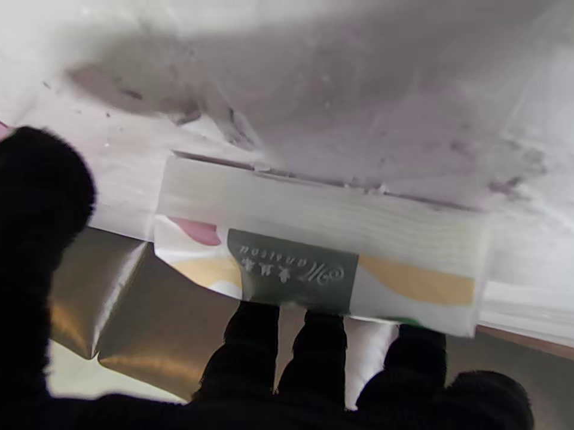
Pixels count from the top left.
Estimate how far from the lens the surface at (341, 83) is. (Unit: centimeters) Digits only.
6.6
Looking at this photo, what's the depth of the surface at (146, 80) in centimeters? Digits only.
8.6
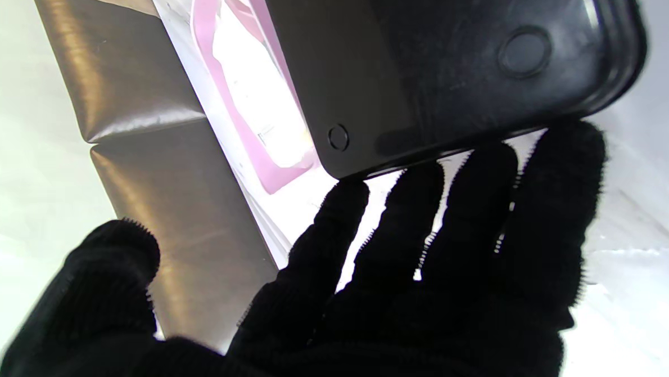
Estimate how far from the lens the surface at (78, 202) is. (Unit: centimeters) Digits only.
40.5
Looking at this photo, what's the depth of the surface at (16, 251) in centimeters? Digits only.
35.5
